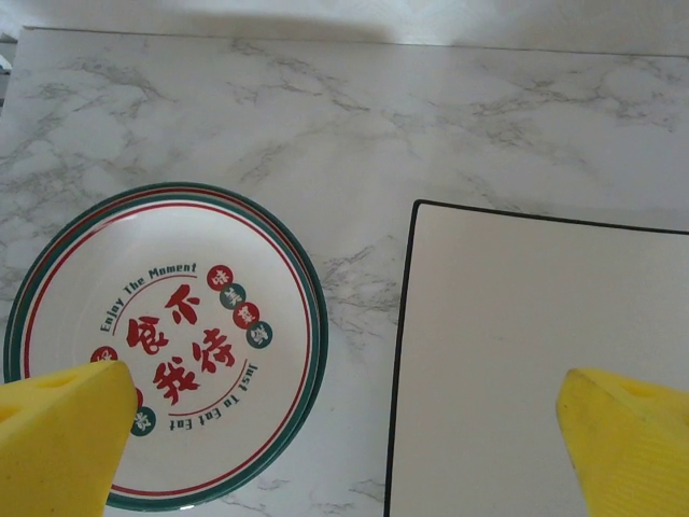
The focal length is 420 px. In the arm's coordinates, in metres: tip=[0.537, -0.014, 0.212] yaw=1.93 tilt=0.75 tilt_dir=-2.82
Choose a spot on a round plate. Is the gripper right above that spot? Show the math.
Round plate: at (162, 345)
Going straight down, the gripper lands at: (337, 367)
Gap right in the image ≈ -0.109 m
Gap up in the image ≈ 0.012 m
Image right, in the arm's axes = (cos(yaw), sin(yaw)) = (cos(1.93), sin(1.93)) = (-0.352, 0.936)
Image up, in the arm's axes = (-sin(yaw), cos(yaw)) = (-0.936, -0.352)
Move = gap right × image right + gap up × image up = -0.109 × (-0.352, 0.936) + 0.012 × (-0.936, -0.352) = (0.027, -0.106) m
Target = tip + move = (0.537, -0.014) + (0.027, -0.106) = (0.564, -0.120) m
Length of the move = √(0.027² + (-0.106)²) = 0.109 m
Lined up (within 0.02 m)? 0.109 ≥ 0.02, so no
